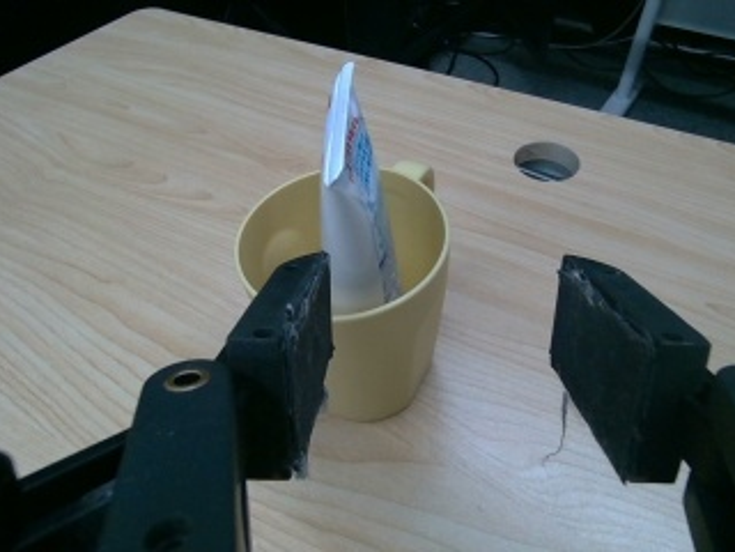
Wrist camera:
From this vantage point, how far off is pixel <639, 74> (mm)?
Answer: 1466
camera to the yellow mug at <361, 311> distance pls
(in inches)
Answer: 7.3
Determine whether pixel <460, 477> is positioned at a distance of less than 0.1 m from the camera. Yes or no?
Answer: No
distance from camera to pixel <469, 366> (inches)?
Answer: 10.5
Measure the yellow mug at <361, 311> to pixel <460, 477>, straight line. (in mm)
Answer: 104
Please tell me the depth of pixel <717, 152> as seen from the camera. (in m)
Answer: 0.363
